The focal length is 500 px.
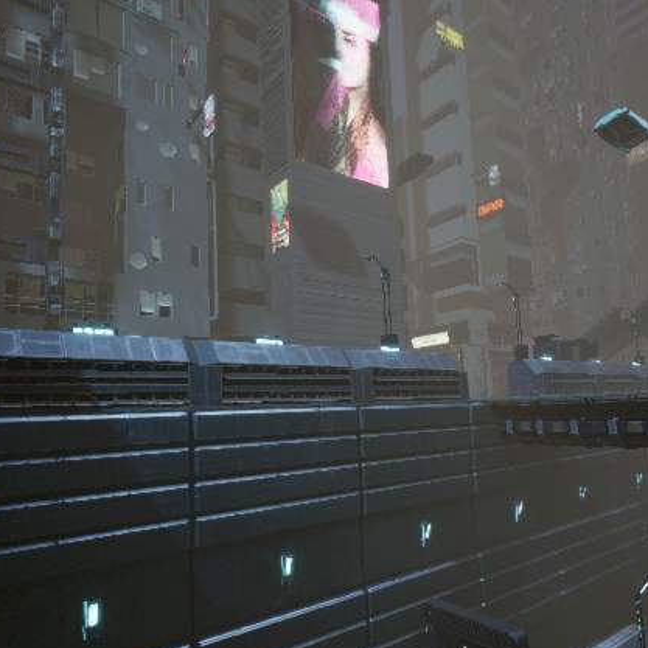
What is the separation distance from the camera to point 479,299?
58.0 metres

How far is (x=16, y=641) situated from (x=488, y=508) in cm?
1714

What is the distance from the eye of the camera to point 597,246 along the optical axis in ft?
211

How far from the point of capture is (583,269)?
2573 inches

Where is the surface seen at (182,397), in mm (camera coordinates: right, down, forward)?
(-4026, 2110, 13823)

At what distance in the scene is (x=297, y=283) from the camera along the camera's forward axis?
30101 millimetres

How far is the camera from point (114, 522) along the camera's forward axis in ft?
37.9

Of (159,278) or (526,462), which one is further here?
(159,278)

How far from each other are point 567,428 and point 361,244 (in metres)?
18.8

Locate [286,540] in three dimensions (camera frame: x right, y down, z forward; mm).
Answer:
(-1147, 6571, 14552)

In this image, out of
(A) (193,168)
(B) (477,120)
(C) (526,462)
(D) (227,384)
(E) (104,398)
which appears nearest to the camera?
(E) (104,398)

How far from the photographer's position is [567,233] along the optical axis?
67325mm

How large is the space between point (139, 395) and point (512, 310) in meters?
67.5

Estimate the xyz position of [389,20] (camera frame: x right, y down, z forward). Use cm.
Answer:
(824, -3875, 6773)

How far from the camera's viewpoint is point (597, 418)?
18674 millimetres

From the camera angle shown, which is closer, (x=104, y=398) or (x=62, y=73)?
(x=104, y=398)

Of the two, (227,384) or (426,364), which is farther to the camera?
(426,364)

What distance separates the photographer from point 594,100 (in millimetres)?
67939

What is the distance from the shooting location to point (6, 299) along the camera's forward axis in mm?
22781

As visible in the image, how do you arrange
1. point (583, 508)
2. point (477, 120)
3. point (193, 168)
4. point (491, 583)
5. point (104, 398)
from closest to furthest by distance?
point (104, 398), point (491, 583), point (583, 508), point (193, 168), point (477, 120)

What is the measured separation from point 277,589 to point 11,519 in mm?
7525

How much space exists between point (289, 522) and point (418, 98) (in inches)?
2334

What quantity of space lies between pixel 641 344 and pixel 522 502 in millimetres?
55515
